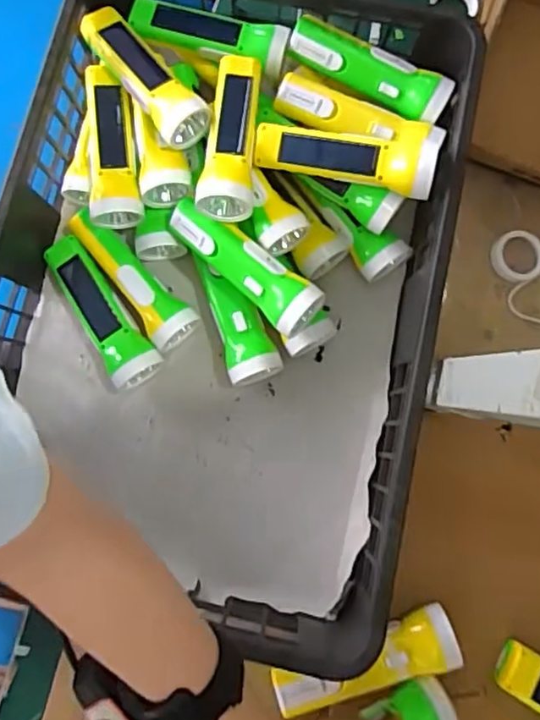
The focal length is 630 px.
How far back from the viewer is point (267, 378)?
66.1 centimetres

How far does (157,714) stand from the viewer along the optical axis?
39.3 cm

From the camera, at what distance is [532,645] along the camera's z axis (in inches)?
25.69

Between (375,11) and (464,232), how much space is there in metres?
0.249

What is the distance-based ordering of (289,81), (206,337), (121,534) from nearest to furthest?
(121,534), (289,81), (206,337)

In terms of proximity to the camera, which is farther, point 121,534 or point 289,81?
point 289,81

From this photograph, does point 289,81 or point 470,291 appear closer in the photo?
point 289,81

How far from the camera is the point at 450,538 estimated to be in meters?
0.645

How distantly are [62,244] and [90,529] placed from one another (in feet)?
1.259

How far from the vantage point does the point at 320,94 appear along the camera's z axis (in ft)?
1.960

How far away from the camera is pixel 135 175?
23.78 inches

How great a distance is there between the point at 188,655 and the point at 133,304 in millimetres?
338

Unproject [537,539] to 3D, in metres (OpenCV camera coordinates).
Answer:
(0.253, 0.164, 0.645)

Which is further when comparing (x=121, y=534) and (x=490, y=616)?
(x=490, y=616)

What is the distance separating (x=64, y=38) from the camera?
0.560 metres

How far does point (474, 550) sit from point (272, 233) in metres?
0.356

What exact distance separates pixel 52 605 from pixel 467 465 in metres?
0.434

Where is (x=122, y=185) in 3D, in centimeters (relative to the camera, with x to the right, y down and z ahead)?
(-14.5, -17.1, 59.7)

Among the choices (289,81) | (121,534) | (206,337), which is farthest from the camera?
(206,337)

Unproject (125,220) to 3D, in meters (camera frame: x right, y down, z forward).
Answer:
(-0.148, -0.144, 0.629)

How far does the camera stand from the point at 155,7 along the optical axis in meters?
0.614

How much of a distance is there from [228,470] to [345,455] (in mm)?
115

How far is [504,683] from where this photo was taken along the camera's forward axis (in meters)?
0.642
